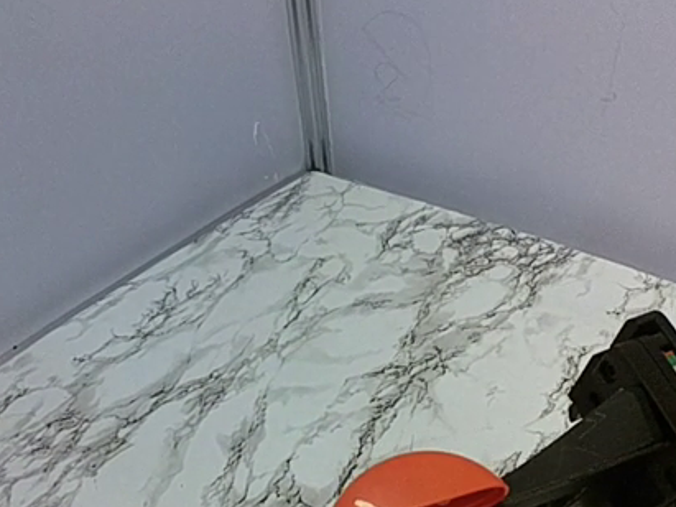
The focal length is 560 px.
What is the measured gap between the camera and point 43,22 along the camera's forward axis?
0.509 meters

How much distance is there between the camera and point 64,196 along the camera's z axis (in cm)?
59.5

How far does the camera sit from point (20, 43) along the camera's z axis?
497 mm

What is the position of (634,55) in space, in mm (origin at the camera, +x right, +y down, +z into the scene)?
(322, -217, 521)

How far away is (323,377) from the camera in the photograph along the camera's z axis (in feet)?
1.624

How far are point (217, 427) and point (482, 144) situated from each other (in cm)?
48.8

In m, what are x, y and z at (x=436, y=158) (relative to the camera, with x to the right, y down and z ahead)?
(0.139, -0.134, 0.772)

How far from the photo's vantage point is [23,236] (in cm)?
56.6

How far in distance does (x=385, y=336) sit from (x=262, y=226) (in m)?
0.275

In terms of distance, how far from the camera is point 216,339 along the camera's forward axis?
0.552 metres

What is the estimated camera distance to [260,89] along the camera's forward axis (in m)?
0.781

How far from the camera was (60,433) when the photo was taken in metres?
0.458

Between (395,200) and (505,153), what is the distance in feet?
0.536

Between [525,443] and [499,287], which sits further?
[499,287]

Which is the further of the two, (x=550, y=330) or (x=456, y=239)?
(x=456, y=239)

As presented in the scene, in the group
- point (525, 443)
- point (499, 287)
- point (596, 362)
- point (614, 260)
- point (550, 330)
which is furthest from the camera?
point (614, 260)

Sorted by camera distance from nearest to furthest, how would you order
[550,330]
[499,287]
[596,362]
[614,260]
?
1. [596,362]
2. [550,330]
3. [499,287]
4. [614,260]

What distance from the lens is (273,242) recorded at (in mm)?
698

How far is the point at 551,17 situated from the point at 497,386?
41.1cm

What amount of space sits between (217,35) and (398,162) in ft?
1.052

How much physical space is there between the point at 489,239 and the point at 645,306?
0.206 metres

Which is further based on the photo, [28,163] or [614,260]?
[614,260]

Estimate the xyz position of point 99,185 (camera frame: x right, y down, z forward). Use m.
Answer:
(-0.288, -0.083, 0.627)
